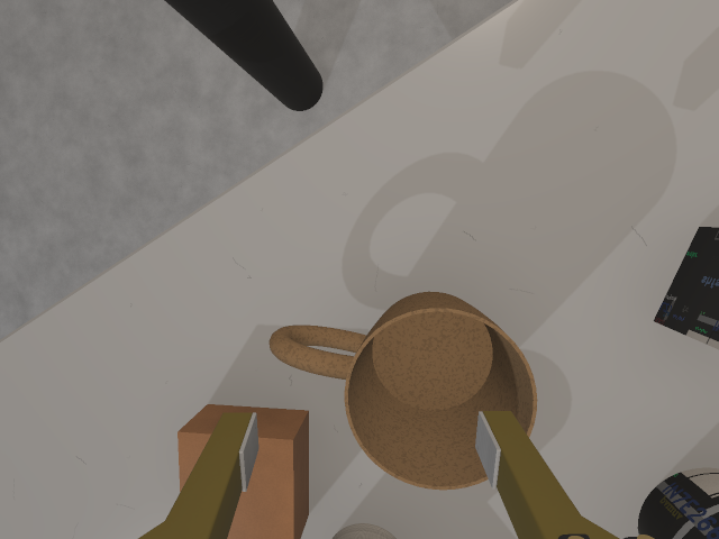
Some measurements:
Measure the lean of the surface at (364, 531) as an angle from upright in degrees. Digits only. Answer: 3
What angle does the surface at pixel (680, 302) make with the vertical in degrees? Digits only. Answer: 0
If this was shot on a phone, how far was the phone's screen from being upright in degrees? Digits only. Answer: 80
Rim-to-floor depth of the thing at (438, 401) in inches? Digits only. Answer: 2.3
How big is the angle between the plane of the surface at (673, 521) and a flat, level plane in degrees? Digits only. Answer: 84
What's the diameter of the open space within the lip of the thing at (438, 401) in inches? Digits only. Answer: 2.7
